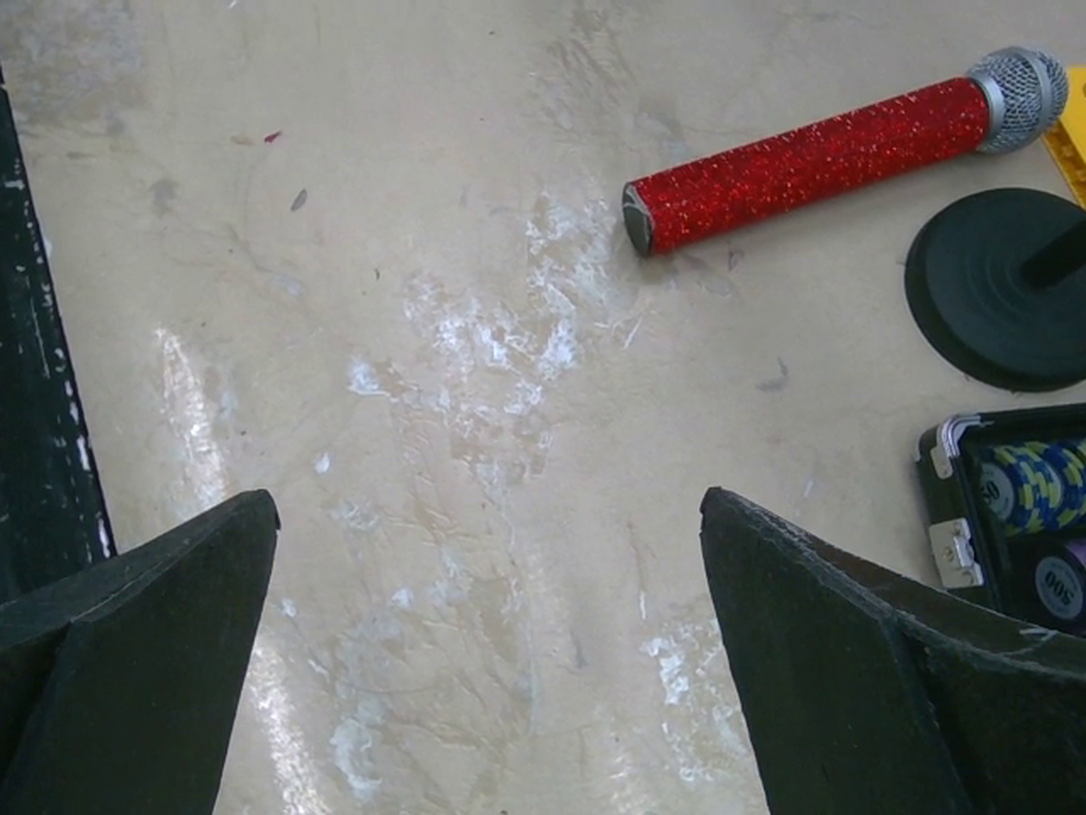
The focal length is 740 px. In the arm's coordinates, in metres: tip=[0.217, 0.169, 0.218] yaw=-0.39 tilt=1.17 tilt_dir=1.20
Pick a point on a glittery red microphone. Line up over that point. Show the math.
Glittery red microphone: at (985, 111)
Spot straight below the gripper: (498, 630)
Gap right in the image ≈ 0.246 m
Gap up in the image ≈ 0.245 m
Image right, in the arm's axes = (cos(yaw), sin(yaw)) = (cos(-0.39), sin(-0.39)) = (0.925, -0.380)
Image up, in the arm's axes = (-sin(yaw), cos(yaw)) = (0.380, 0.925)
Move = gap right * image right + gap up * image up = 0.246 * (0.925, -0.380) + 0.245 * (0.380, 0.925) = (0.321, 0.133) m
New position = tip + move = (0.217, 0.169) + (0.321, 0.133) = (0.538, 0.302) m
Distance to move = sqrt(0.321^2 + 0.133^2) = 0.347 m
Already lined up (within 0.02 m)? 0.347 >= 0.02, so no
